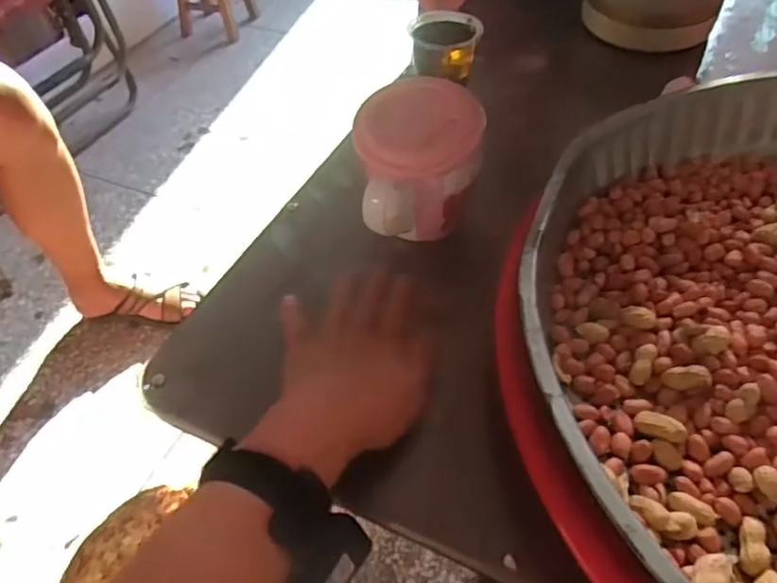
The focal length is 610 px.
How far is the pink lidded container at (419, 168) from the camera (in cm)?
45.2
